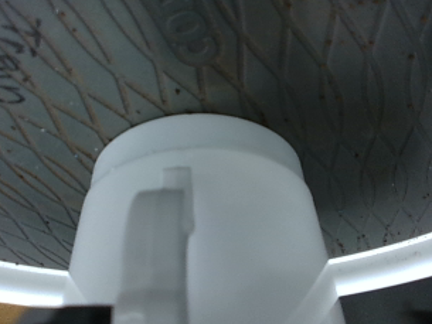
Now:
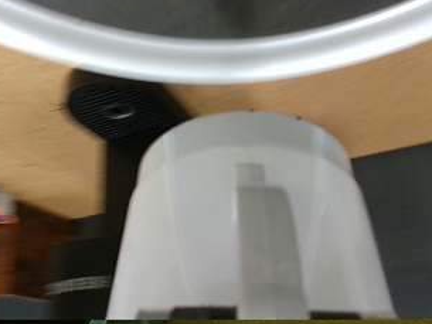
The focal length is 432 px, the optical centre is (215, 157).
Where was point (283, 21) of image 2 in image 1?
hidden
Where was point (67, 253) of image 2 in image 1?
out of view
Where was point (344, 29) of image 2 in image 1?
hidden
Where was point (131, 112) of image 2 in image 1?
hidden
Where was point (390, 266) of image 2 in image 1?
out of view
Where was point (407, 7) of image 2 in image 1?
[331, 266]
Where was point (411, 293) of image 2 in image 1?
out of view
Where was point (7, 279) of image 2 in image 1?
out of view
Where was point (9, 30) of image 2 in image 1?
out of view
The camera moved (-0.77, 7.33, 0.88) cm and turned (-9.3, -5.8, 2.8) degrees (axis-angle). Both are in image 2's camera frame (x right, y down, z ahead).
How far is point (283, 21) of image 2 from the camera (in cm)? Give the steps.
Same point in image 1: hidden, so can't triangulate
Depth by eye ≈ 18.3 cm
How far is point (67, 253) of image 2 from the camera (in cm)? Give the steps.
Same point in image 1: out of view, so can't triangulate
Depth by eye ≈ 37.8 cm
